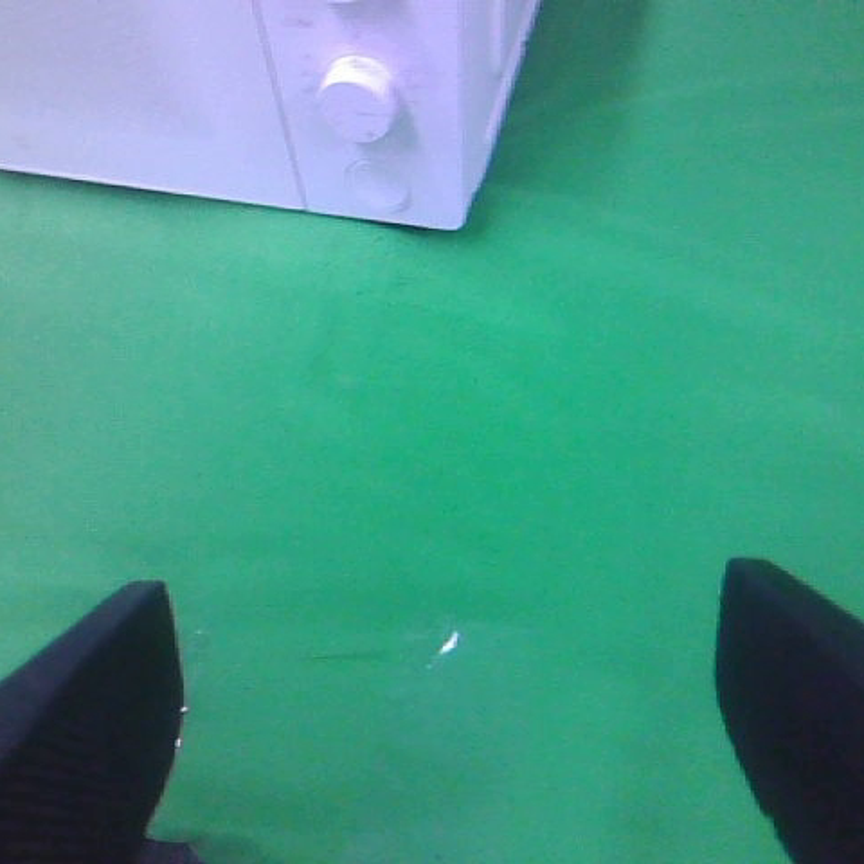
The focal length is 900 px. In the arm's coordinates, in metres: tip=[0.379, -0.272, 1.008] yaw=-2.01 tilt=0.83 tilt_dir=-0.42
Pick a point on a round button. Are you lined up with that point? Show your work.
Round button: at (359, 103)
Spot straight below the gripper: (441, 804)
Gap right in the picture ≈ -0.035 m
Gap up in the picture ≈ 0.291 m
Picture right, in the arm's axes = (cos(yaw), sin(yaw)) = (cos(-2.01), sin(-2.01)) = (-0.425, -0.905)
Picture up, in the arm's axes = (-sin(yaw), cos(yaw)) = (0.905, -0.425)
Move = gap right × picture right + gap up × picture up = -0.035 × (-0.425, -0.905) + 0.291 × (0.905, -0.425) = (0.278, -0.092) m
New position = tip + move = (0.379, -0.272) + (0.278, -0.092) = (0.657, -0.364) m
Length of the move = √(0.278² + (-0.092)²) = 0.293 m
Lined up (within 0.02 m)? 0.293 ≥ 0.02, so no
